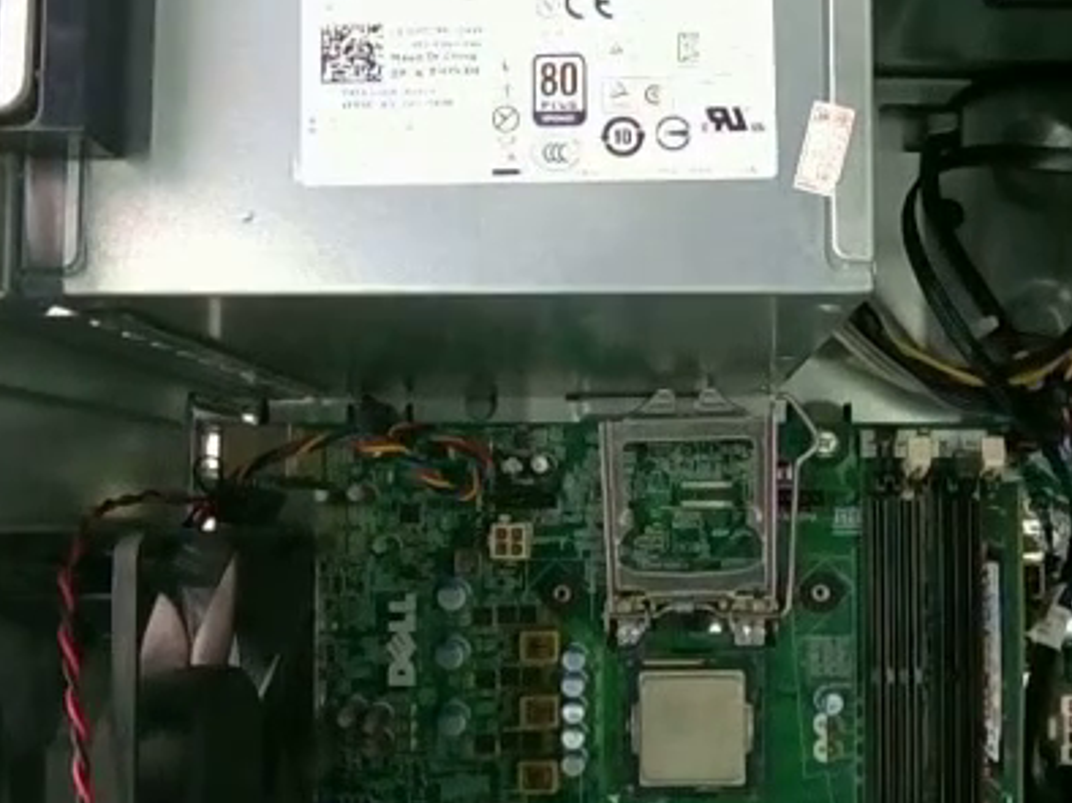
the cpu real width: 3.3 cm
real distance the power supply seen at column 480, row 77 to the cpu seen at column 692, row 733: 19.4 cm
est. distance the fan seen at column 208, row 758 to the green motherboard seen at column 453, row 758: 11.3 cm
